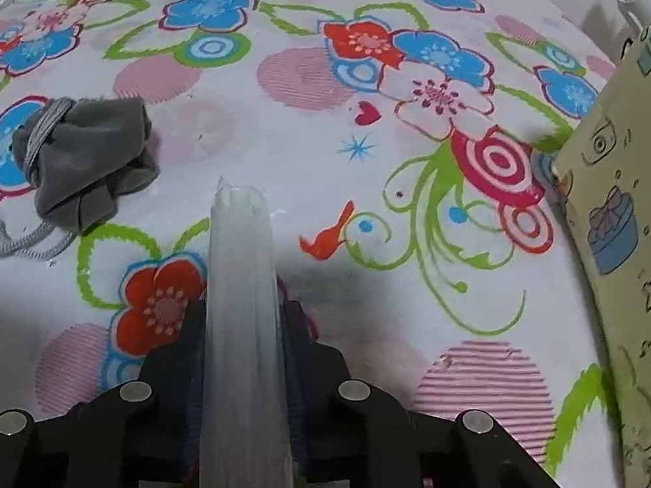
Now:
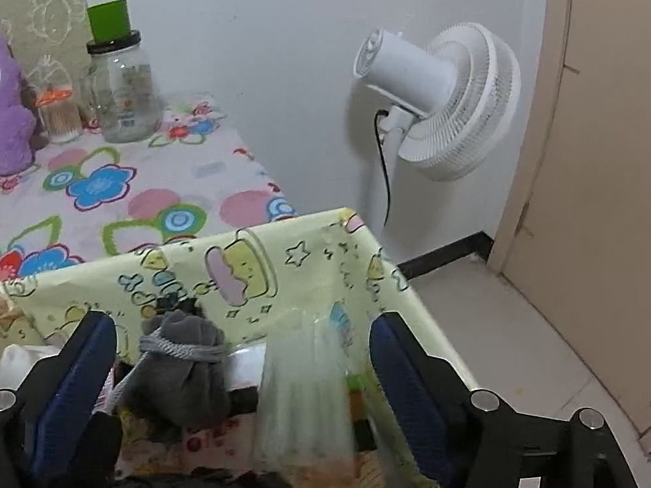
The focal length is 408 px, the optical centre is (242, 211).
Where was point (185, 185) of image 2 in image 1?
[539, 26]
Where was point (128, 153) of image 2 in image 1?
out of view
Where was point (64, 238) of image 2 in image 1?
[439, 27]
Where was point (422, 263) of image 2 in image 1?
hidden
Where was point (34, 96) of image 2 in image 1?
out of view
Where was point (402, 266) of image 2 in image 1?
hidden
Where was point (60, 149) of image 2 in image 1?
out of view
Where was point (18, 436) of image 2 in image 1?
on the gripper
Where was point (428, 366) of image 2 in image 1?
on the gripper
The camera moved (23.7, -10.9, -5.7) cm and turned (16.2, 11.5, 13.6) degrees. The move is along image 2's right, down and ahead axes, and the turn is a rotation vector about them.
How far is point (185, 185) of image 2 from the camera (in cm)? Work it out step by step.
In image 1: (539, 26)
Lens distortion: too large to triangulate
Depth ≈ 42.5 cm
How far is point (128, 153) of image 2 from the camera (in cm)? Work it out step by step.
In image 1: out of view, so can't triangulate
Depth ≈ 49.9 cm
